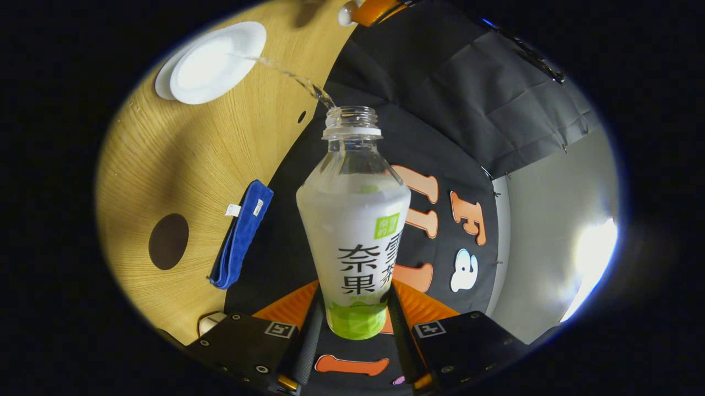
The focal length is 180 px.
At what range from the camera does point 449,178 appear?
78.1 cm

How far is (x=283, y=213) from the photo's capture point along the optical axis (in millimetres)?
495

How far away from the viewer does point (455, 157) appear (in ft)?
2.830

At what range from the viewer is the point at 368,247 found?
78mm

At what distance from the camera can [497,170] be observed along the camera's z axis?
104.3 cm

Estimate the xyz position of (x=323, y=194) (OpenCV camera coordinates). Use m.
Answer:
(-0.013, -0.004, 0.072)

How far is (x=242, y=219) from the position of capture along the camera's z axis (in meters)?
0.376

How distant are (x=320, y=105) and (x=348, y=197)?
70.7cm

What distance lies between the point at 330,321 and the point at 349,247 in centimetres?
10.6

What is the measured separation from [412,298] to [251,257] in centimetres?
46.2

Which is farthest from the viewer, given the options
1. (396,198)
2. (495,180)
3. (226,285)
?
(495,180)

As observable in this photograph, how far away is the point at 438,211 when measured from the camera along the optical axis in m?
0.676

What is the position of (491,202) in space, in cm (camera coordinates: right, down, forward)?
(95.6, 0.3, 96.2)

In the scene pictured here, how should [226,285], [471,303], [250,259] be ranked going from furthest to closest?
[471,303] > [250,259] > [226,285]

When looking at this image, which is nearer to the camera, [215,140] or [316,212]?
[316,212]

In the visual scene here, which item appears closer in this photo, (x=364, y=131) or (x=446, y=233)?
(x=364, y=131)

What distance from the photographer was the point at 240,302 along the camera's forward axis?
0.349 m

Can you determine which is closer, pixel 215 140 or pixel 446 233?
pixel 215 140

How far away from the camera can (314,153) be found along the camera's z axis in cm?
57.2

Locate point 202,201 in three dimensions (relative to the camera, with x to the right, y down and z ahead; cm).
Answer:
(-25.0, -0.1, 21.0)

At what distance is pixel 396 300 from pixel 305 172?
524 millimetres

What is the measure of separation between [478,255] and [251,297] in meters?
1.011

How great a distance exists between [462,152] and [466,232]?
1.918 ft
